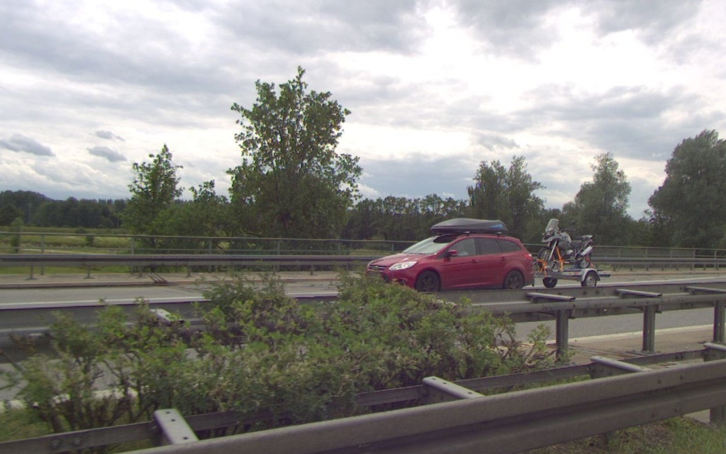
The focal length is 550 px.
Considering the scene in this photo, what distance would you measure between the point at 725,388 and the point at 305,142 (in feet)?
100

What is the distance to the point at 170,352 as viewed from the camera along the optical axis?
9.06ft

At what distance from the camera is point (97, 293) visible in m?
11.7

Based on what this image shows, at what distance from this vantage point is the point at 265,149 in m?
38.6

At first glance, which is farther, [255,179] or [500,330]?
[255,179]

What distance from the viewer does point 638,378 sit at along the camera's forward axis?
10.0ft

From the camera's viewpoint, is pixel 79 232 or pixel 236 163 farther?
pixel 236 163

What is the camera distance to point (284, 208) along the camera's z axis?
36.0 m

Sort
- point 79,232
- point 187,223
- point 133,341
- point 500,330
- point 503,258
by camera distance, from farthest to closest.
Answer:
point 187,223 > point 79,232 > point 503,258 > point 500,330 > point 133,341

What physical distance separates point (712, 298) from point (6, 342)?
6714mm

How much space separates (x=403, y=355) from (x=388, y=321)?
360 millimetres

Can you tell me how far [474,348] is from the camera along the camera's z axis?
3.28 m

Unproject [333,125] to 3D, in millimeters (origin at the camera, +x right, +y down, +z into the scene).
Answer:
(-1962, -6296, 35921)

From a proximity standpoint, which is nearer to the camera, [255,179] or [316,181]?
[255,179]

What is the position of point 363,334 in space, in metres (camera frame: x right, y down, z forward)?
(0.00, 0.62, 3.28)

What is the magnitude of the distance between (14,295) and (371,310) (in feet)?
33.4

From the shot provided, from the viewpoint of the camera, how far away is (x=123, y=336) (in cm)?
279

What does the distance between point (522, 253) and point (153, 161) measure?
43.3 metres

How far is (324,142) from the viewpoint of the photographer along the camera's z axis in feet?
130

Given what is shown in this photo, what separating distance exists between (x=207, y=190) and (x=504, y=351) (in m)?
34.1

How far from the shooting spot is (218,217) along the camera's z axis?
116 ft

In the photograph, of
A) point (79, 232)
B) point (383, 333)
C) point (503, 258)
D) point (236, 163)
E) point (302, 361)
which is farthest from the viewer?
point (236, 163)

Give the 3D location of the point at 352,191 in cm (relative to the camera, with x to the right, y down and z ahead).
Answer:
(-81, -254, 4196)
